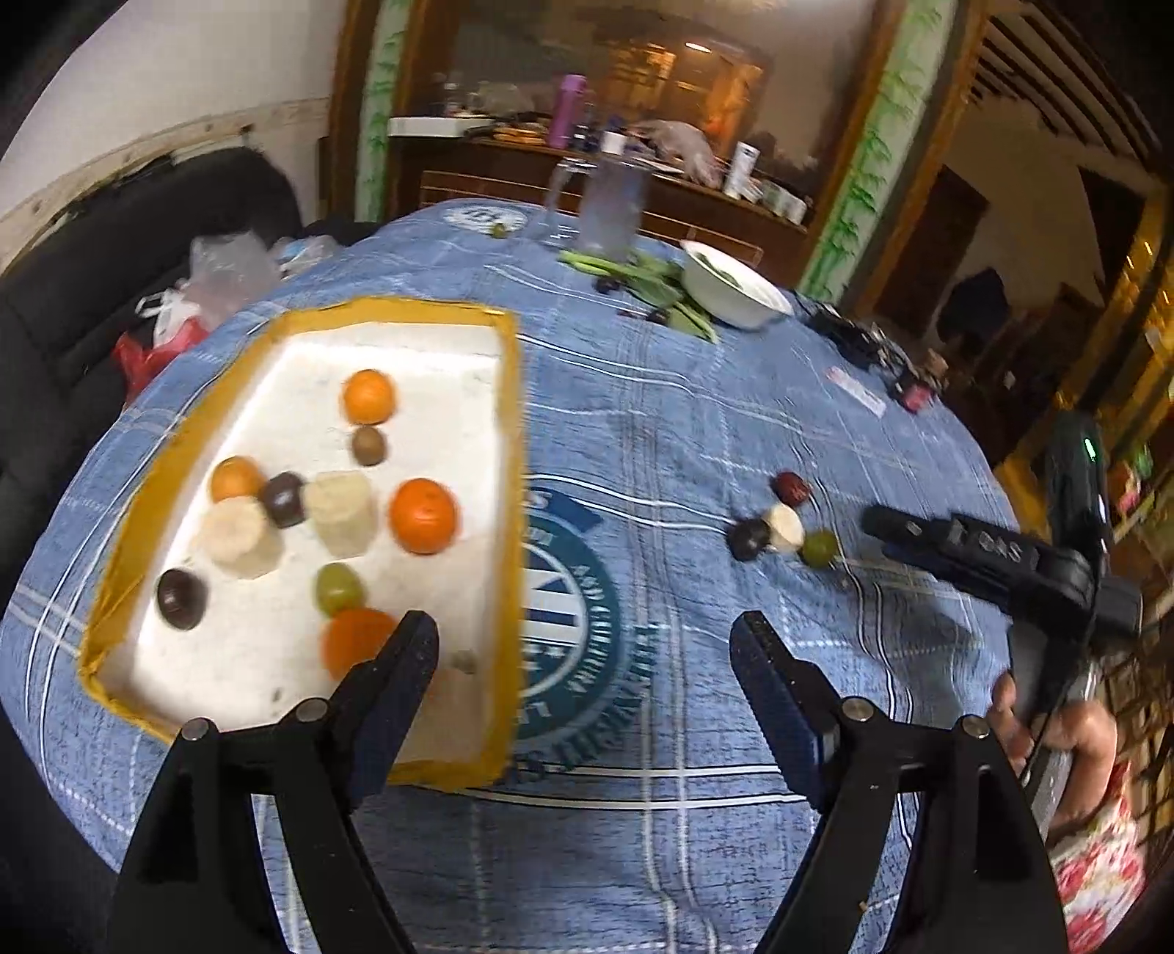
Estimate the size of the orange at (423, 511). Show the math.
Real size ≈ 3.5 cm
Endpoints: (423, 478), (423, 554)
Size in pixels = 554 - 478 = 76 px
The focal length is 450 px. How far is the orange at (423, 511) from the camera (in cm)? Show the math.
Depth = focal length · real size / size in pixels = 450 · 3.5 / 76 = 20.7 cm
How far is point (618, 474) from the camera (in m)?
0.275
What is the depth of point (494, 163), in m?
0.948
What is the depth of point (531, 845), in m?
0.130
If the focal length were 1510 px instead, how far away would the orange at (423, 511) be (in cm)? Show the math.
Depth = focal length · real size / size in pixels = 1510 · 3.5 / 76 = 69.5 cm
